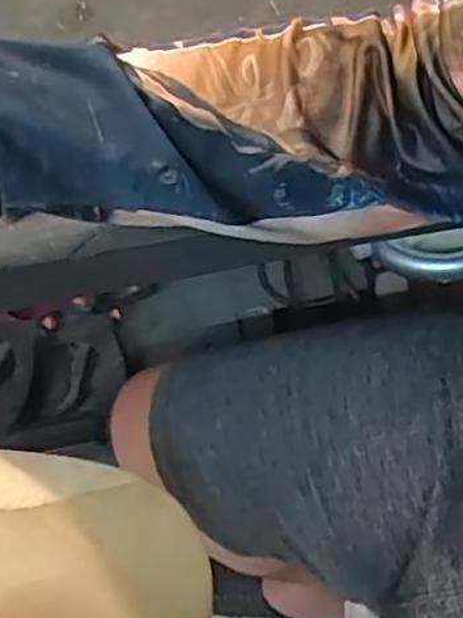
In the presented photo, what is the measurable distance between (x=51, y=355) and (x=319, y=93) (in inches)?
21.23

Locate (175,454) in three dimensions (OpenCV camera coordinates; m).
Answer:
(-0.040, 0.110, 0.602)

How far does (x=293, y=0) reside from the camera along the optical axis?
527mm

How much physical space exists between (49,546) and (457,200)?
11.40 inches

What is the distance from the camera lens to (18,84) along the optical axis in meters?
0.356

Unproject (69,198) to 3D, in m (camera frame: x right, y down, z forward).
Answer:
(-0.076, -0.054, 0.377)

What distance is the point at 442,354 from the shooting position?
21.60 inches

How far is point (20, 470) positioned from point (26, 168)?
6.70 inches

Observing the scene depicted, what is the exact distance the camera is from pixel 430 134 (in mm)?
352

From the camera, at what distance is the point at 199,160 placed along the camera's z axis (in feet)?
1.224

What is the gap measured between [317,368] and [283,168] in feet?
0.778

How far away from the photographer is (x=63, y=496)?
450mm

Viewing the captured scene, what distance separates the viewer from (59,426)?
0.815 metres

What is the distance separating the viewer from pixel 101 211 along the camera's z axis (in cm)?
39.0

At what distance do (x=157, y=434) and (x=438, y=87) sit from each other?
0.372 meters

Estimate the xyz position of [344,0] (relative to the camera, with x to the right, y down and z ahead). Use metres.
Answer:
(0.080, -0.217, 0.520)

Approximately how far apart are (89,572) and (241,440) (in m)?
0.151

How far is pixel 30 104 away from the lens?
0.354 m
